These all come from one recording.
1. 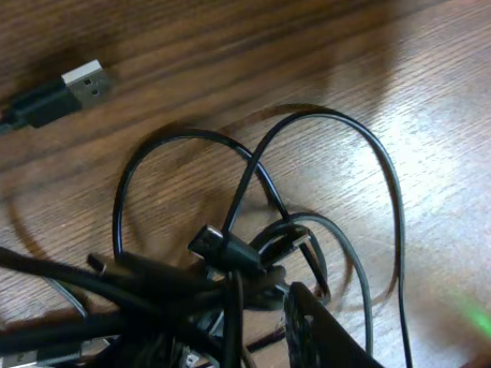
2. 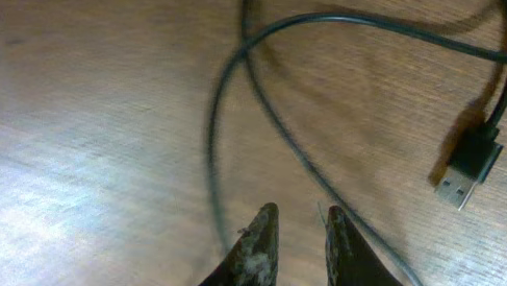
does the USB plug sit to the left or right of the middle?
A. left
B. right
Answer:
B
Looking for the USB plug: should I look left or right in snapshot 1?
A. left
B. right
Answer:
A
